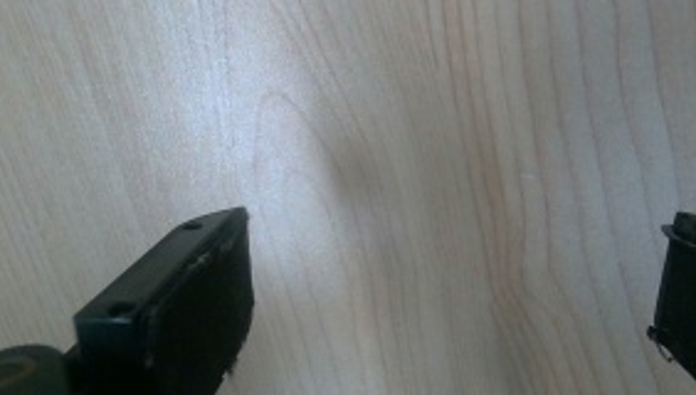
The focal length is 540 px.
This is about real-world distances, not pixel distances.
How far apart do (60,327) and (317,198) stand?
0.285 ft

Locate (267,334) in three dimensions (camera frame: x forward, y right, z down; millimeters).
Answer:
(160, -23, 40)

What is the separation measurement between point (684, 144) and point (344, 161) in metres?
0.092

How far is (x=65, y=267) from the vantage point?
0.531 feet

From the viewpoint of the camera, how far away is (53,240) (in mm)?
160

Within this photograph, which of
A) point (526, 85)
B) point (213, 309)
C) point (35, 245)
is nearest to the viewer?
point (213, 309)

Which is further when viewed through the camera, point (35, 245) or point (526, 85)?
point (35, 245)

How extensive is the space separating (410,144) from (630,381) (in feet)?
0.319

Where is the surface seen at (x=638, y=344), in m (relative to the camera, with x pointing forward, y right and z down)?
(0.149, 0.085, 0.043)

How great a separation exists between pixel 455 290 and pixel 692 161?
0.074 metres

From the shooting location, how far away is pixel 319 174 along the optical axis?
148mm

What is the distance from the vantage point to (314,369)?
0.160m

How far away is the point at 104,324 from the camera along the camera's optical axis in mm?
64

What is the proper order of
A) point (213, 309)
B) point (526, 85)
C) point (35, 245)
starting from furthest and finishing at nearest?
point (35, 245) → point (526, 85) → point (213, 309)

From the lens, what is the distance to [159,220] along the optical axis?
0.156 metres

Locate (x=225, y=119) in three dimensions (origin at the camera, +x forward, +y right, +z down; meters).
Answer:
(0.148, -0.032, -0.021)

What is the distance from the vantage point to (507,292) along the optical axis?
15.0 centimetres

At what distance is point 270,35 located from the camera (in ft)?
0.467

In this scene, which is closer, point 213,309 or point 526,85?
point 213,309

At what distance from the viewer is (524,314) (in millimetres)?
150

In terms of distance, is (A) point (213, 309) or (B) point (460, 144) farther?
(B) point (460, 144)

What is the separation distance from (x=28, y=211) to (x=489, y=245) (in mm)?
130
